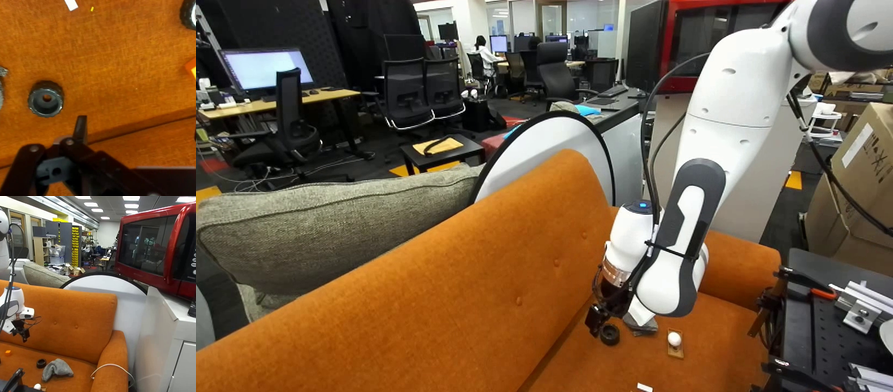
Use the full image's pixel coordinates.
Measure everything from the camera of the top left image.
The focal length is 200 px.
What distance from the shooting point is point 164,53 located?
344mm

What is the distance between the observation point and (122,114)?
1.281 ft

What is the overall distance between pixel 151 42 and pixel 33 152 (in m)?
0.29

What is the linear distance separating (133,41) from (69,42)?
10.4 cm

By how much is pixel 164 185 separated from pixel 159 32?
0.29 m

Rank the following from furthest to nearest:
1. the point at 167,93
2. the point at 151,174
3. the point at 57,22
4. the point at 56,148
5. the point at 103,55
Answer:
the point at 167,93, the point at 103,55, the point at 57,22, the point at 56,148, the point at 151,174

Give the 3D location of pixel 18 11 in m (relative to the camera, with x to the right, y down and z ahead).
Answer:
(-0.114, -0.125, 0.293)

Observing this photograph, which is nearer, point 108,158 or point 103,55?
point 108,158

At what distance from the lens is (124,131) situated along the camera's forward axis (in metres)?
0.41

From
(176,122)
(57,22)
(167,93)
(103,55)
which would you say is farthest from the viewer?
(176,122)

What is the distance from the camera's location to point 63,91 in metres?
0.35

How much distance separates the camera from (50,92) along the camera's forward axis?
329 mm

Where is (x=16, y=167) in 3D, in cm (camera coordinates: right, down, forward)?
(-3.8, 3.2, 9.4)

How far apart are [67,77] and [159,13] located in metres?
0.18

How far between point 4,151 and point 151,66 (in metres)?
0.32

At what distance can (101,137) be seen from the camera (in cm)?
41.0

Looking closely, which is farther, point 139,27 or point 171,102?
point 171,102

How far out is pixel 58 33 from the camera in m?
0.31

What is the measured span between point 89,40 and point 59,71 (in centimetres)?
7.1

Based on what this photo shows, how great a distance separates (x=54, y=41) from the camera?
0.32m

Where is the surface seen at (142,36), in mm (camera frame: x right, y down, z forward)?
(73, -101, 327)

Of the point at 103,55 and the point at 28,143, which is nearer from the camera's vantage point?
the point at 103,55

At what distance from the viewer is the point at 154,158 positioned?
36.4 cm
